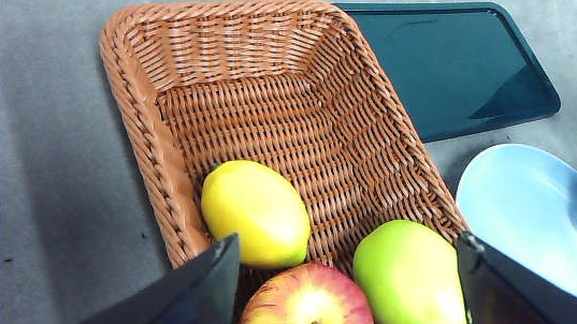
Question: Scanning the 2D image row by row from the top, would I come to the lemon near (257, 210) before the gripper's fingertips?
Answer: Yes

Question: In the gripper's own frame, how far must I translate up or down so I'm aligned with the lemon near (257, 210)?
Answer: Down: 6.5 centimeters

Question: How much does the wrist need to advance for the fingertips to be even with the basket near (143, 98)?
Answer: 18.5 centimeters

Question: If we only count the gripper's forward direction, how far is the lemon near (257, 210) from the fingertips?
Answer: 15.7 centimeters

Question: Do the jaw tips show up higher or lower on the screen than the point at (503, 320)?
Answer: Higher

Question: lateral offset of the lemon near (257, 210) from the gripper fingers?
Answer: Left: 5.7 centimeters

